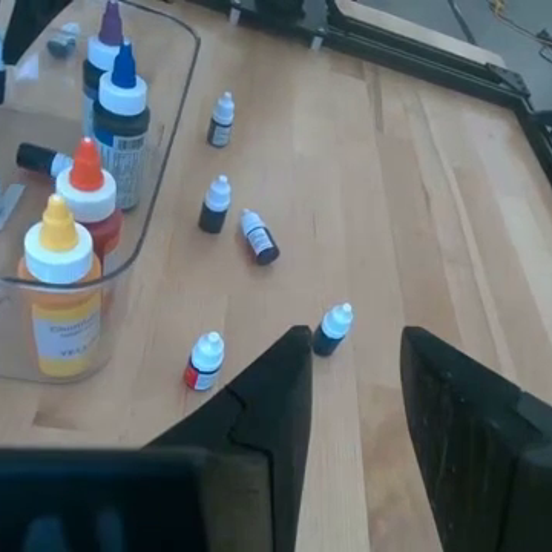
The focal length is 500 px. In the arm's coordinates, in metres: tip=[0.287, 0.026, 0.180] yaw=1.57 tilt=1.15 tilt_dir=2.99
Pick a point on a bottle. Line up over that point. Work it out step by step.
Bottle: at (57, 261)
Going straight down, the gripper lands: below the picture
Offset right in the picture ≈ -0.092 m
Offset up in the picture ≈ 0.081 m
Picture right, in the arm's axes = (cos(yaw), sin(yaw)) = (cos(1.57), sin(1.57)) = (0.001, 1.000)
Picture up, in the arm's axes = (-sin(yaw), cos(yaw)) = (-1.000, 0.001)
Move = offset right × picture right + offset up × picture up = -0.092 × (0.001, 1.000) + 0.081 × (-1.000, 0.001) = (-0.081, -0.092) m
Goal = tip + move = (0.287, 0.026) + (-0.081, -0.092) = (0.206, -0.066) m
Length of the move = √((-0.081)² + (-0.092)²) = 0.123 m
Lined up to begin with (within 0.02 m)? 0.123 ≥ 0.02, so no
